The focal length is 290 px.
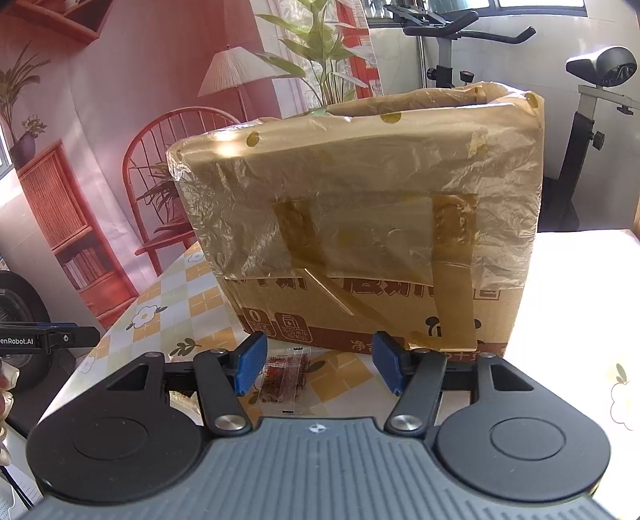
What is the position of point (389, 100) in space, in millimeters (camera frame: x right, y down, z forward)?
(84, -192, 306)

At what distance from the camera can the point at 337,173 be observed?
0.18m

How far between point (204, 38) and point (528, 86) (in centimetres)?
113.4

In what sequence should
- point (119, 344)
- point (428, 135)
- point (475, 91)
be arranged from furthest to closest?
point (119, 344)
point (475, 91)
point (428, 135)

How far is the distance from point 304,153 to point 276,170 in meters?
0.03

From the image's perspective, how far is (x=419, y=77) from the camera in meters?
1.24

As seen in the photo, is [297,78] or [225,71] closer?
[225,71]

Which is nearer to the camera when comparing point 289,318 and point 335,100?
point 289,318

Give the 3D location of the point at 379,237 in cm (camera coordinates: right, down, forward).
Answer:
(4.1, -1.8, 19.5)

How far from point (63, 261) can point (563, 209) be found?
5.141 feet

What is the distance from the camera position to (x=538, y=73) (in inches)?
27.39

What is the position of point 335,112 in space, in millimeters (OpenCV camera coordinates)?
(23, -188, 336)

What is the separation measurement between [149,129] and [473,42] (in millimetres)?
1292

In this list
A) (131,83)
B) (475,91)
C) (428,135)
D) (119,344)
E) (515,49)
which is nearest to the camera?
(428,135)

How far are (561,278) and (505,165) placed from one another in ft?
0.89

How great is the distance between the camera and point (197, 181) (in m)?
0.23

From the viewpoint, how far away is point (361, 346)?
0.28m

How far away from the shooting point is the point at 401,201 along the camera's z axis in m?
0.17

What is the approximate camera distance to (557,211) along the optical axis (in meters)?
0.70

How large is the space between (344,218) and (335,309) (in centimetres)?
9.2

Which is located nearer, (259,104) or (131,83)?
(131,83)

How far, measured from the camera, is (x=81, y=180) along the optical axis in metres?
0.63

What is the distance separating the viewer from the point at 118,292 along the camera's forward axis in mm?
815
